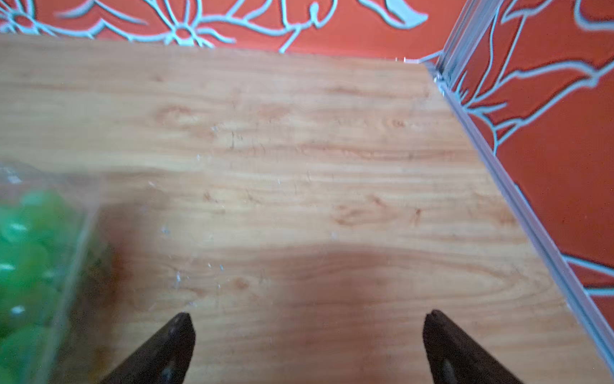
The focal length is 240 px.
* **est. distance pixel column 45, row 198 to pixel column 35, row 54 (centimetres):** 34.4
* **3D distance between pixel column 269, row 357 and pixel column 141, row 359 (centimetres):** 10.6
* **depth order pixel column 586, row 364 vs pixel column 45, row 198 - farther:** pixel column 586, row 364
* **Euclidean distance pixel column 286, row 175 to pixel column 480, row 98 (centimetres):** 33.6
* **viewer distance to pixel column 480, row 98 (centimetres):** 36.8
